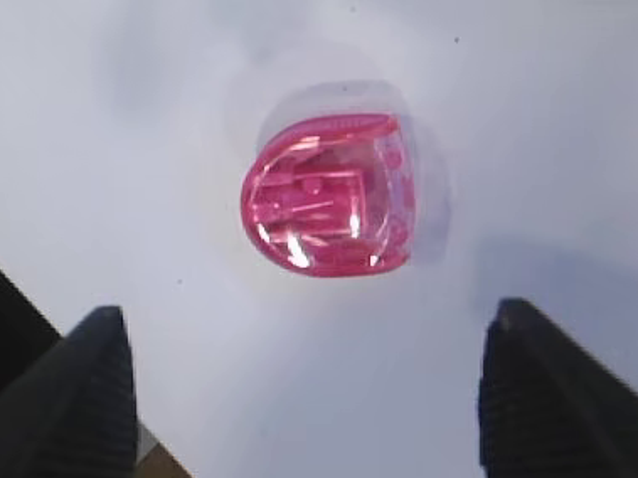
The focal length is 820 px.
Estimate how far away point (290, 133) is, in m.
0.193
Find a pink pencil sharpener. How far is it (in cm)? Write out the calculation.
Location: (327, 196)
Edge pixels: (241, 196), (413, 196)
Apparent span = 413 − 241 = 172 px
Physical span ≈ 4.0 cm
Distance from the camera = focal length × physical span / apparent span = 820 × 4.0 / 172 = 19.1 cm
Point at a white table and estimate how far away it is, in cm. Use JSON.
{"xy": [22, 0], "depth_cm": 20.6}
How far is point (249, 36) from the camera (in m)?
0.201
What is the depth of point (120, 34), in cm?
20.5
